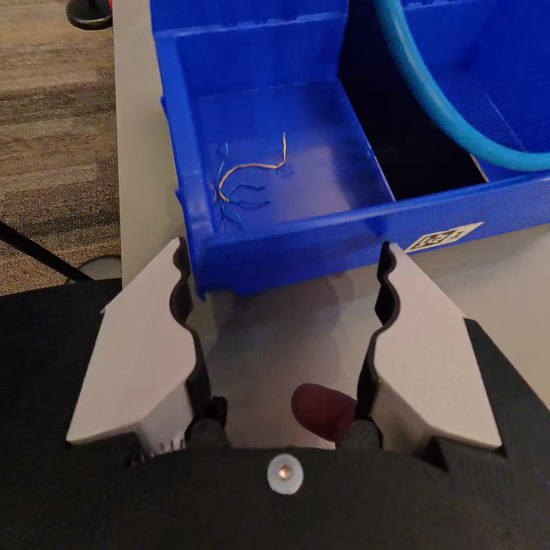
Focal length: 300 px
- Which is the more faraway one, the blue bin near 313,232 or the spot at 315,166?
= spot at 315,166
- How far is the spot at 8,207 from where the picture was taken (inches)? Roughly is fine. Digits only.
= 40
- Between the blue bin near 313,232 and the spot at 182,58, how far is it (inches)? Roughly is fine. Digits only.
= 8
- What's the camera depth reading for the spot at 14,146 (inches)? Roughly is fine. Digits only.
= 43
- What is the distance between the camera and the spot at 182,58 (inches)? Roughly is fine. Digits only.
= 9
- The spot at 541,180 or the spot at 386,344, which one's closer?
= spot at 386,344
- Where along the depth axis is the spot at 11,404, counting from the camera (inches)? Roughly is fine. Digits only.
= 7
